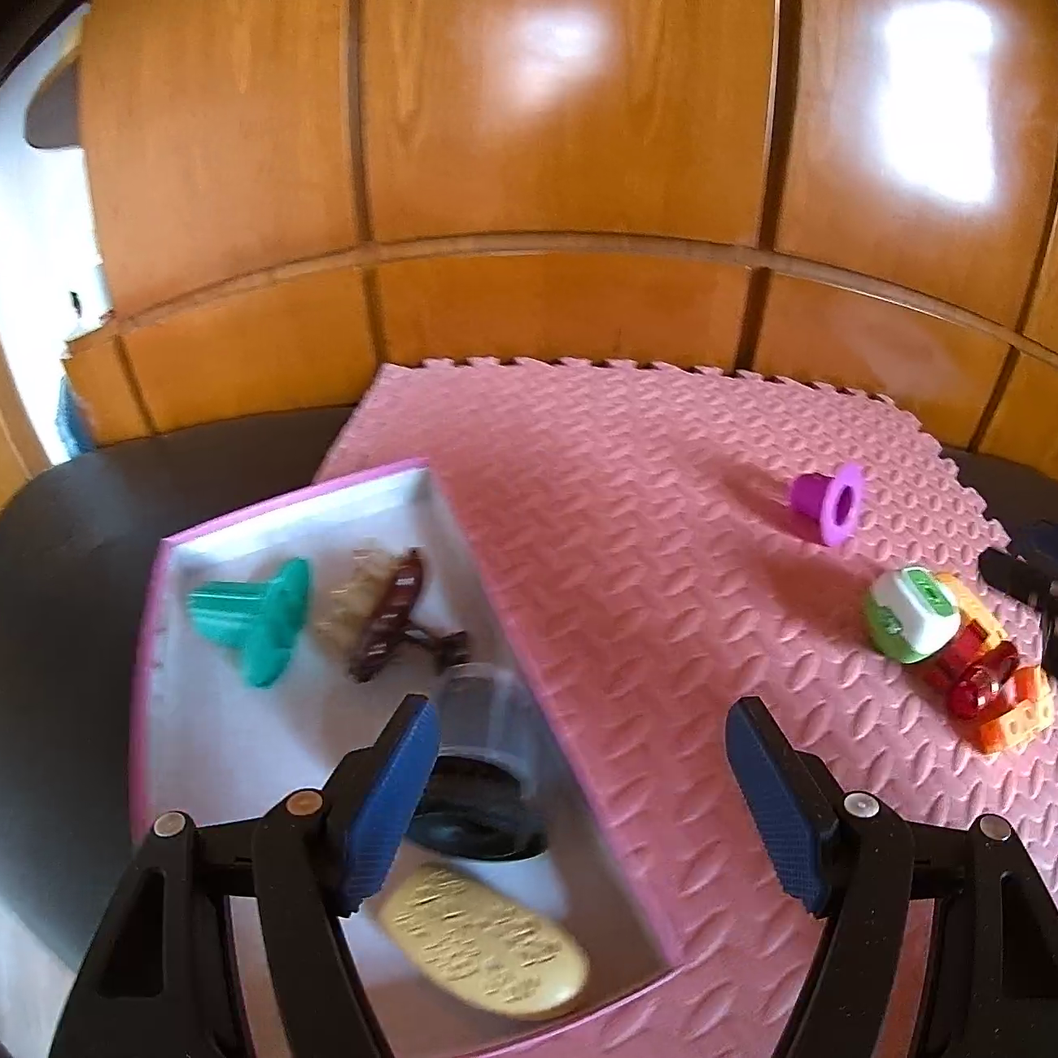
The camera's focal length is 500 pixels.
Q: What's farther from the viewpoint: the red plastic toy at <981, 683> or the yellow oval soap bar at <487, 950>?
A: the red plastic toy
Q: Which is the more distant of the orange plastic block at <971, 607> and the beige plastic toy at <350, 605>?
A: the orange plastic block
